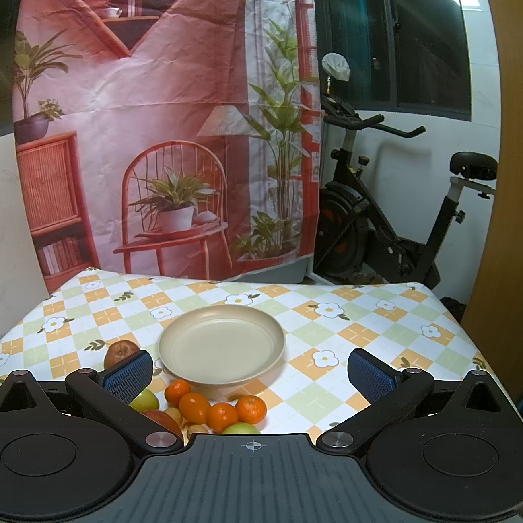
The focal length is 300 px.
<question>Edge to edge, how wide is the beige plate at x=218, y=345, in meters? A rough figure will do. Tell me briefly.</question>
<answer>Something like 0.19 m.</answer>
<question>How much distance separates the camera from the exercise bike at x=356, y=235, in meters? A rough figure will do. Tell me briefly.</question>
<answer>1.39 m.</answer>
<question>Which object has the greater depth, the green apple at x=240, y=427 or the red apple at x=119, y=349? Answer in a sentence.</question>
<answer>The red apple sits farther back.</answer>
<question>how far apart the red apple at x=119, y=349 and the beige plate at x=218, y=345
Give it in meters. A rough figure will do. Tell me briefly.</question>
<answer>Close to 0.16 m.</answer>
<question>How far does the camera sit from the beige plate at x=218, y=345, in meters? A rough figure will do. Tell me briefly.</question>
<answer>0.47 m or so.</answer>
